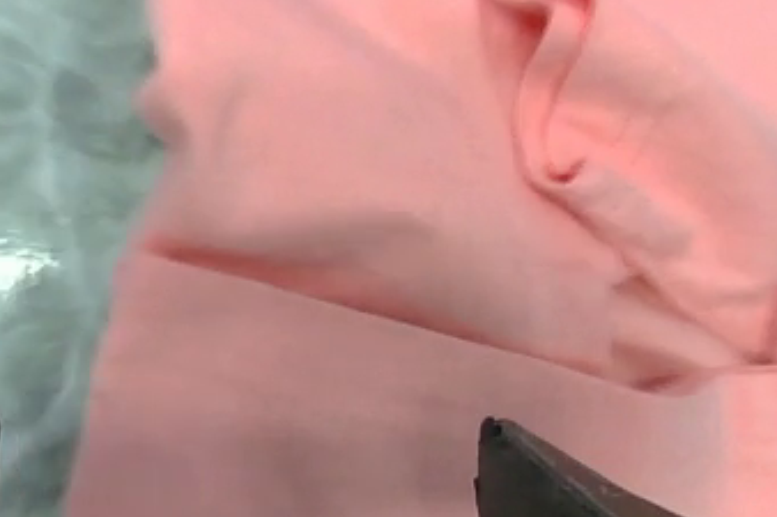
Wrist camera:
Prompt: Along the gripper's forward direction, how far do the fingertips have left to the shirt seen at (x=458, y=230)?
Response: About 2.7in.

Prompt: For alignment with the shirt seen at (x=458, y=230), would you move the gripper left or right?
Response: Right.

